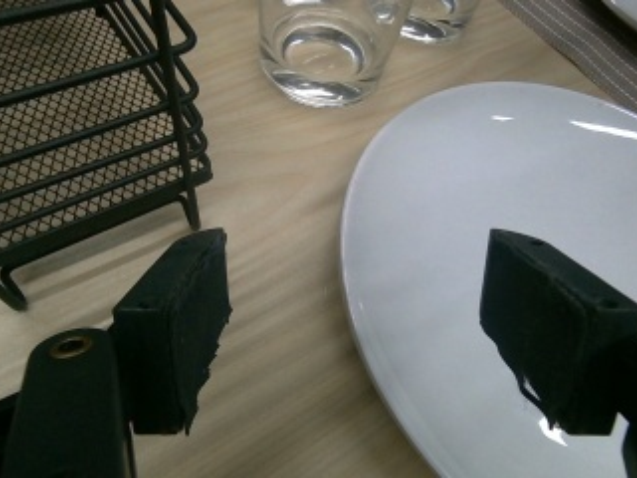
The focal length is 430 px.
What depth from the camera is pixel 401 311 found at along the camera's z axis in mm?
149

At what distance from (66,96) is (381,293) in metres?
0.16

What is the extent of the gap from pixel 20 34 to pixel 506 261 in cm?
24.0

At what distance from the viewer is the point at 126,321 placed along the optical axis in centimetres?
6.5

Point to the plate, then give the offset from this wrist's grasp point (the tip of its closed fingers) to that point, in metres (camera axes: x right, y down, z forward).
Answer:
(518, 180), offset (0.082, -0.035, 0.085)

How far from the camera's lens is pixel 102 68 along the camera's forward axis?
0.315 feet

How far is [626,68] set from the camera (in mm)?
272

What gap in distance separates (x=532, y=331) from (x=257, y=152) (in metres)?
0.14

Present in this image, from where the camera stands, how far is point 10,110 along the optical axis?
0.587ft

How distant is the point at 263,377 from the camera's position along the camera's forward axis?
0.477 ft

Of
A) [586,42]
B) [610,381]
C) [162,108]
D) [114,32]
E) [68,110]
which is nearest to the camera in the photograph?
[610,381]

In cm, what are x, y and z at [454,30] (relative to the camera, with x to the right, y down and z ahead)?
(8.0, -12.2, 25.2)

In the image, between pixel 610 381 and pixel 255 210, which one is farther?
pixel 255 210

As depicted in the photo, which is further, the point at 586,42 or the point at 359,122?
the point at 586,42

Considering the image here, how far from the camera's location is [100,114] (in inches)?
7.47

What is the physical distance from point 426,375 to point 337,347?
3.3 cm

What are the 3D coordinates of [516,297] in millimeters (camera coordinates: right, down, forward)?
(39, 12, 85)

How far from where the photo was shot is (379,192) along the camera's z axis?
0.17 m
